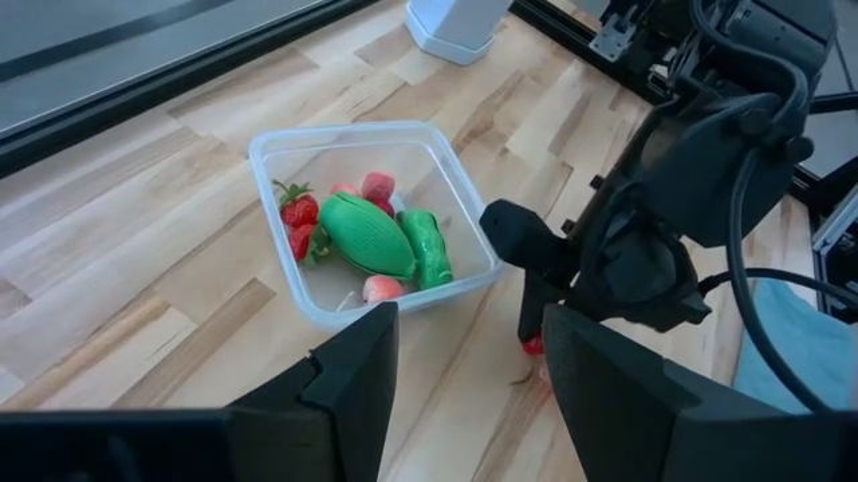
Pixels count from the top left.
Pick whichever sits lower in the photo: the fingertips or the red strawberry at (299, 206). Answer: the fingertips
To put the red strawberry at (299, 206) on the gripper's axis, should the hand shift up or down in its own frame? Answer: down
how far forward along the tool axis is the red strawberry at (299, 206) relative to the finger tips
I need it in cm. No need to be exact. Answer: 25 cm
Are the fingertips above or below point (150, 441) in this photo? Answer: above
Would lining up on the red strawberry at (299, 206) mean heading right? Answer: no
